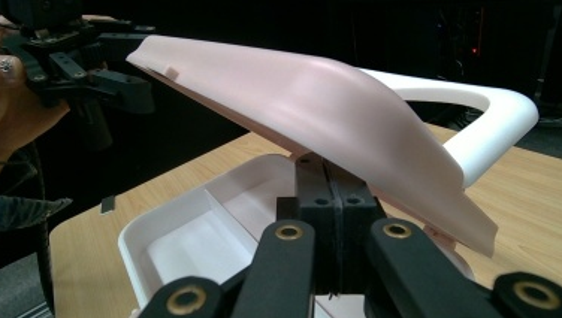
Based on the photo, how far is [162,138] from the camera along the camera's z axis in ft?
3.469

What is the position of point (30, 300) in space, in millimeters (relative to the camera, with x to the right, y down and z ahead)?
(-962, 546, 1295)

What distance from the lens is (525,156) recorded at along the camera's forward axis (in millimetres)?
438

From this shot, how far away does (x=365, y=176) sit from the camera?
3.33 inches

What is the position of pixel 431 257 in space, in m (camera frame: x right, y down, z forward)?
(0.028, 0.019, 0.060)

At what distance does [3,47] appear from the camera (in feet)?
0.795

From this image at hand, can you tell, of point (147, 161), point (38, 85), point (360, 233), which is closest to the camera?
point (360, 233)

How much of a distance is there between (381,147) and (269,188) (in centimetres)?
23.3

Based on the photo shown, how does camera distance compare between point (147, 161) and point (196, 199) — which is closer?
point (196, 199)

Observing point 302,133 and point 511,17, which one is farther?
point 511,17

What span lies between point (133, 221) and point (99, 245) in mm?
253

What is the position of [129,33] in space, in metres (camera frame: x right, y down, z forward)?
(-0.132, -0.110, 0.286)

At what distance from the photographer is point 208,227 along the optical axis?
0.282 meters

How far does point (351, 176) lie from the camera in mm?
93

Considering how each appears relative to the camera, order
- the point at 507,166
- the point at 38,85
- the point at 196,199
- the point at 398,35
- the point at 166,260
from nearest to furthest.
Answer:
the point at 38,85 < the point at 166,260 < the point at 196,199 < the point at 507,166 < the point at 398,35

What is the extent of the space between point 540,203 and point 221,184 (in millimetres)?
360

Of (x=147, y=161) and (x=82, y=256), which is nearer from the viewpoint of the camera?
(x=82, y=256)

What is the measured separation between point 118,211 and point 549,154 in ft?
5.624

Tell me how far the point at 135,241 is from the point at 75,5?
0.645ft

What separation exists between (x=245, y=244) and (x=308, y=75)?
0.185 m

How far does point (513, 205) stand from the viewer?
1.206 ft

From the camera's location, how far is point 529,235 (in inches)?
12.94

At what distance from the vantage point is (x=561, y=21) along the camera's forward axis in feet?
5.088
